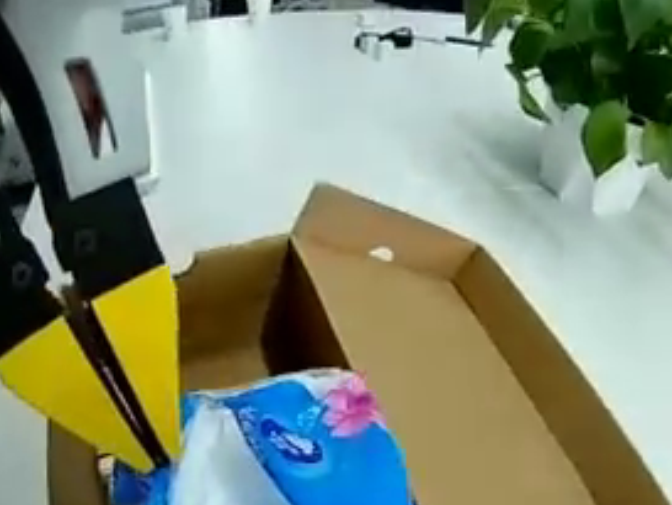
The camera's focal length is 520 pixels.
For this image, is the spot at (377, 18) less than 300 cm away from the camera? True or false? True
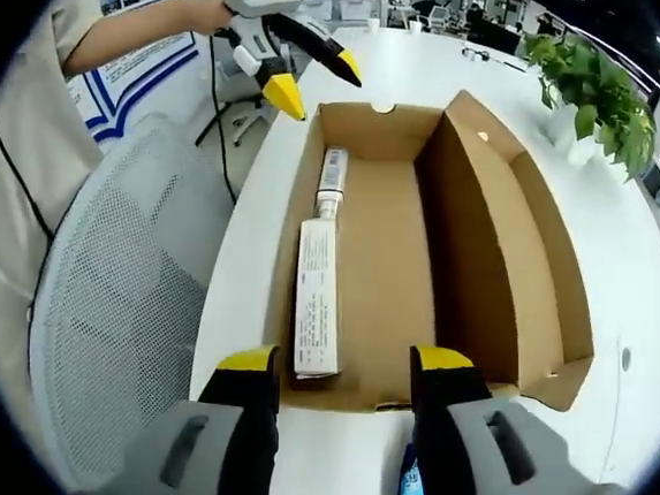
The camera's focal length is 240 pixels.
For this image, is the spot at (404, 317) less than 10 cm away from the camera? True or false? False
